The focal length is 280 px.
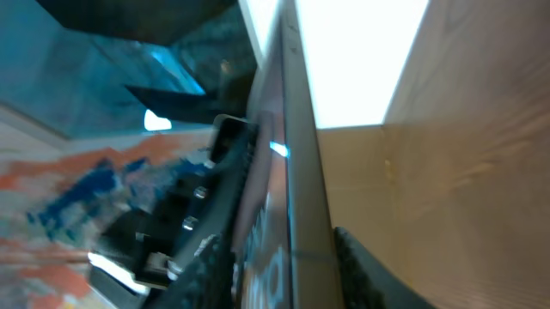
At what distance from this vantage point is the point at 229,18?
644 millimetres

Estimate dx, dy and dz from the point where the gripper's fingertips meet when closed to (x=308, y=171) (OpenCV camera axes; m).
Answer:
(0.012, -0.029, 0.001)

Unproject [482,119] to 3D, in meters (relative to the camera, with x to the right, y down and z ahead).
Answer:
(0.297, -0.047, 0.391)

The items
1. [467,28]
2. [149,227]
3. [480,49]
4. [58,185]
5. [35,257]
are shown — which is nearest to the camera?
[149,227]

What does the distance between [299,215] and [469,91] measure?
1.493 feet

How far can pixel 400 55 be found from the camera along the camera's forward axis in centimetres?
66.2

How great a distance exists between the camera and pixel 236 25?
0.66 meters

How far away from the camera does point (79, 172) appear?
1079 mm

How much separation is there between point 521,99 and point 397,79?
1.470 ft

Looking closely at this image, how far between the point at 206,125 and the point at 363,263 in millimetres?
1059

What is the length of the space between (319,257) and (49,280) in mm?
1225

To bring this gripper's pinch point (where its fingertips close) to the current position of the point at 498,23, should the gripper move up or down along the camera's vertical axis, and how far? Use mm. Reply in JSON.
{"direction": "up", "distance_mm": 198}

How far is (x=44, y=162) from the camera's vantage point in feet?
3.66

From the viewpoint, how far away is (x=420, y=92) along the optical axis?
0.60 meters

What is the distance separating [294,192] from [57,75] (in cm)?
106.6

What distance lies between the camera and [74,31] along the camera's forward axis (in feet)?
2.31

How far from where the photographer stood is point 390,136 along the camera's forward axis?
34.01 inches

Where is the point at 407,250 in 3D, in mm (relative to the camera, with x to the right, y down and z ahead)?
(369, 265, 756)

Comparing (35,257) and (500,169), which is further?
(35,257)

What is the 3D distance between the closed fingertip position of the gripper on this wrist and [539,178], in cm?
35.4

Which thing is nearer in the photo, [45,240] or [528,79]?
[528,79]

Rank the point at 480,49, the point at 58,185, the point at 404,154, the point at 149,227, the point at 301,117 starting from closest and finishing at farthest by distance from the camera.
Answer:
the point at 301,117 → the point at 149,227 → the point at 480,49 → the point at 404,154 → the point at 58,185

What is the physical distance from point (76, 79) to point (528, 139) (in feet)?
3.61

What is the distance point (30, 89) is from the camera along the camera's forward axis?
942 mm

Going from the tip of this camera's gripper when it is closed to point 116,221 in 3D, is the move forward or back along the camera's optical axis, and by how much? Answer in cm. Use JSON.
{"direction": "forward", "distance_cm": 13.4}

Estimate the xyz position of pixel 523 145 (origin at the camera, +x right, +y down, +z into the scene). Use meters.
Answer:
(0.289, -0.009, 0.317)

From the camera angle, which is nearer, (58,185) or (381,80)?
(381,80)
